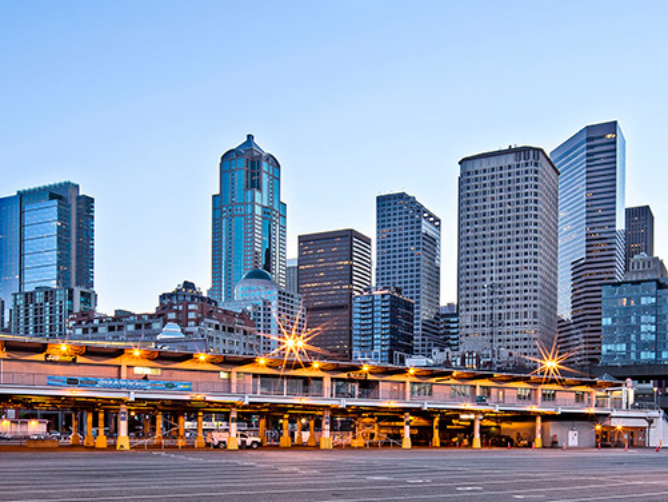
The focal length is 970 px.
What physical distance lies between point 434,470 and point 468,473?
2249 mm

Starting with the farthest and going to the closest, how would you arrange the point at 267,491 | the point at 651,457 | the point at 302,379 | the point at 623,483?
the point at 302,379, the point at 651,457, the point at 623,483, the point at 267,491

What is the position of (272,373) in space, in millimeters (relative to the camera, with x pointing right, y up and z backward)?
(-4887, -9788, -78032)

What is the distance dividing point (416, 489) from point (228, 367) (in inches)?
1834

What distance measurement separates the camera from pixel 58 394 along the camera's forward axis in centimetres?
6805

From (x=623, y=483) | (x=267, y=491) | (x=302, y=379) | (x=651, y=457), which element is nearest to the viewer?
(x=267, y=491)

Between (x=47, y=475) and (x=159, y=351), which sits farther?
(x=159, y=351)

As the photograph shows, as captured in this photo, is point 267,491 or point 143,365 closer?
point 267,491

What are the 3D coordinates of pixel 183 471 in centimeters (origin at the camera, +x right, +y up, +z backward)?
(-615, -904, -4005)

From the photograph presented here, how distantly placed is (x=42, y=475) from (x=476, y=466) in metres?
21.1

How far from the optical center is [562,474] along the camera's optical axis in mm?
40749

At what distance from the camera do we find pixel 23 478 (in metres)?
34.3

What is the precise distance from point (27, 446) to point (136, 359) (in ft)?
38.1

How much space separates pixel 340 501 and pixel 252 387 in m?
51.0

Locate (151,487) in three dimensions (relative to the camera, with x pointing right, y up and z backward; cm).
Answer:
(-574, -746, -3087)

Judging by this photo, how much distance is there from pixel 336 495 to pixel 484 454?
41.4 meters

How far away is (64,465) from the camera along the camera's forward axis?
44.2 m

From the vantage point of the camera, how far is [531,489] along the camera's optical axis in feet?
105

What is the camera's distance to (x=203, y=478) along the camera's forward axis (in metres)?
35.7

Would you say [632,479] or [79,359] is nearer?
[632,479]

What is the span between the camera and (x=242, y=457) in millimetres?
56715

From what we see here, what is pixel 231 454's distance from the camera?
2432 inches

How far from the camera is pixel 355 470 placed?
41.7 metres
